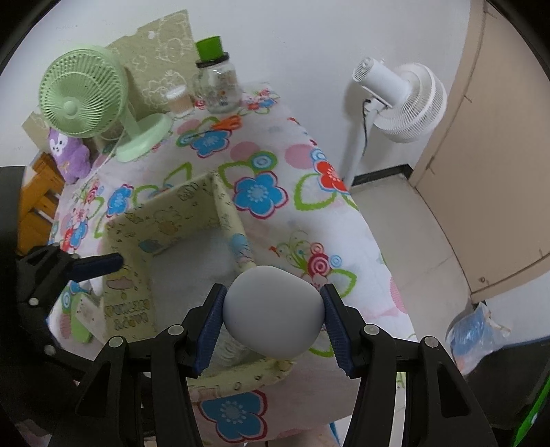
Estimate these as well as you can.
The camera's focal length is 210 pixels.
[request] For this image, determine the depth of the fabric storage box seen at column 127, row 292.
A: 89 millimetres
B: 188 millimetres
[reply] B
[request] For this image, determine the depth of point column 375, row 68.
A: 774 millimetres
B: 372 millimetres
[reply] B
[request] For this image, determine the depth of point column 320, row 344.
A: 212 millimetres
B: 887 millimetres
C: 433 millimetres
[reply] A
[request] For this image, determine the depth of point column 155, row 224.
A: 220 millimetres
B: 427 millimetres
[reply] A
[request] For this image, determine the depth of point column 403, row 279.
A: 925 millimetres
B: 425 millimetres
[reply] A
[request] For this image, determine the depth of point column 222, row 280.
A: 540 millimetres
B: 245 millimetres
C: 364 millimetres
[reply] B
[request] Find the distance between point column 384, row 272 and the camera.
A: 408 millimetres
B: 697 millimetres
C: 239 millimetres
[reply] C
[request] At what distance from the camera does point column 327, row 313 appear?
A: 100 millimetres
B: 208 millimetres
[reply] A
